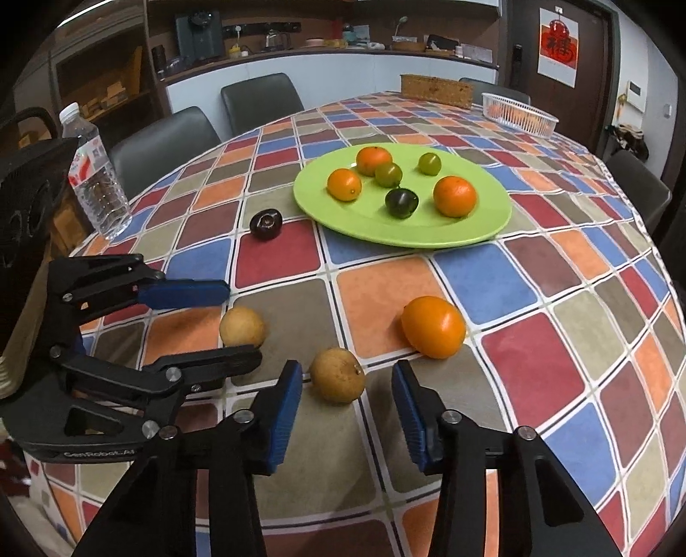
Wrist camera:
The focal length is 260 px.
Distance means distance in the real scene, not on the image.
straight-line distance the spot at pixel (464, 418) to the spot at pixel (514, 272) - 15.5 centimetres
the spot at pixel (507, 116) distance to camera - 53.3 centimetres
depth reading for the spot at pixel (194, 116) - 63.3 centimetres
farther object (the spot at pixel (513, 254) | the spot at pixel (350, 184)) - the spot at pixel (350, 184)
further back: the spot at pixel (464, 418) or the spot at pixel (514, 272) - the spot at pixel (514, 272)
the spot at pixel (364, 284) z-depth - 18.0 centimetres
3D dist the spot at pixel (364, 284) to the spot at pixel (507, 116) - 77.3 centimetres
